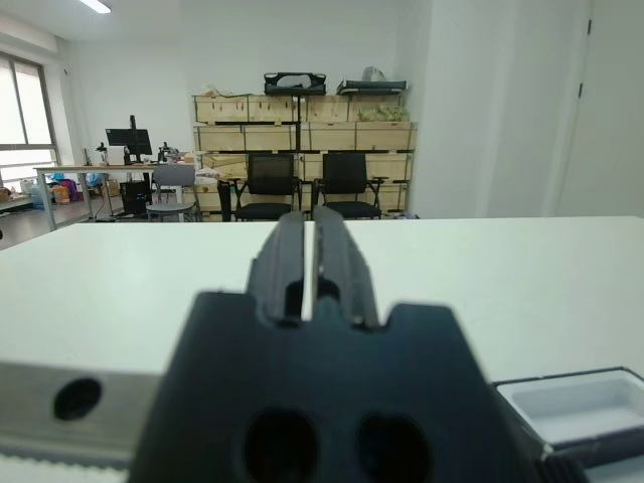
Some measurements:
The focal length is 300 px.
Report the depth value at the surface at column 312, row 60. I need it in m. Roughly is fine.
Answer:
Around 2.9 meters.
Can you tell if the surface at column 180, row 142 is closer to the camera than the surface at column 485, row 30? Return a boolean.
Answer:
False
how about the surface at column 588, row 183, is it farther than 4 meters from the camera
Return a boolean.
Answer:
False
please estimate depth for the surface at column 356, row 69
I need it in m. Roughly is fine.
Answer:
Around 2.9 meters.
